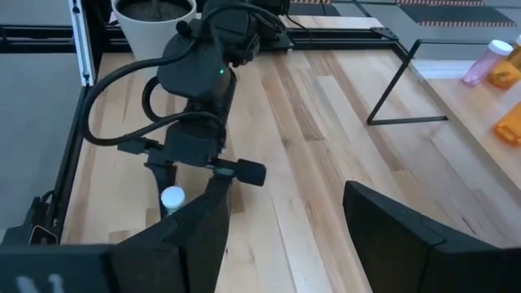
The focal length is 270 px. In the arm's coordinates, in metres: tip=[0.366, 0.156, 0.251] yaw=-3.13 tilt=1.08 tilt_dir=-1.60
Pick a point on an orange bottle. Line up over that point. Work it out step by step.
Orange bottle: pixel (507, 127)
Spot straight below the gripper: below the picture
Offset right in the picture ≈ 0.293 m
Offset up in the picture ≈ 0.171 m
Picture right, in the arm's axes = (cos(yaw), sin(yaw)) = (cos(-3.13), sin(-3.13)) = (-1.000, -0.012)
Picture up, in the arm's axes = (-sin(yaw), cos(yaw)) = (0.012, -1.000)
Move = offset right × picture right + offset up × picture up = 0.293 × (-1.000, -0.012) + 0.171 × (0.012, -1.000) = (-0.291, -0.175) m
Goal = tip + move = (0.366, 0.156) + (-0.291, -0.175) = (0.075, -0.019) m
Distance to move = √((-0.291)² + (-0.175)²) = 0.340 m
Already lined up (within 0.02 m)? 0.340 ≥ 0.02, so no
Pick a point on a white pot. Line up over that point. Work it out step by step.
White pot: pixel (149, 35)
Spot straight below the gripper: below the picture
Offset right in the picture ≈ -0.184 m
Offset up in the picture ≈ 0.349 m
Picture right, in the arm's axes = (cos(yaw), sin(yaw)) = (cos(-3.13), sin(-3.13)) = (-1.000, -0.012)
Picture up, in the arm's axes = (-sin(yaw), cos(yaw)) = (0.012, -1.000)
Move = offset right × picture right + offset up × picture up = -0.184 × (-1.000, -0.012) + 0.349 × (0.012, -1.000) = (0.188, -0.347) m
Goal = tip + move = (0.366, 0.156) + (0.188, -0.347) = (0.554, -0.191) m
Distance to move = √(0.188² + (-0.347)²) = 0.395 m
Already lined up (within 0.02 m)? 0.395 ≥ 0.02, so no
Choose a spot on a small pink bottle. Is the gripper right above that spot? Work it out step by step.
Small pink bottle: pixel (500, 49)
Spot straight below the gripper: below the picture
Offset right in the picture ≈ 0.306 m
Offset up in the picture ≈ 0.268 m
Picture right, in the arm's axes = (cos(yaw), sin(yaw)) = (cos(-3.13), sin(-3.13)) = (-1.000, -0.012)
Picture up, in the arm's axes = (-sin(yaw), cos(yaw)) = (0.012, -1.000)
Move = offset right × picture right + offset up × picture up = 0.306 × (-1.000, -0.012) + 0.268 × (0.012, -1.000) = (-0.303, -0.272) m
Goal = tip + move = (0.366, 0.156) + (-0.303, -0.272) = (0.063, -0.116) m
Distance to move = √((-0.303)² + (-0.272)²) = 0.407 m
Lined up (within 0.02 m)? 0.407 ≥ 0.02, so no
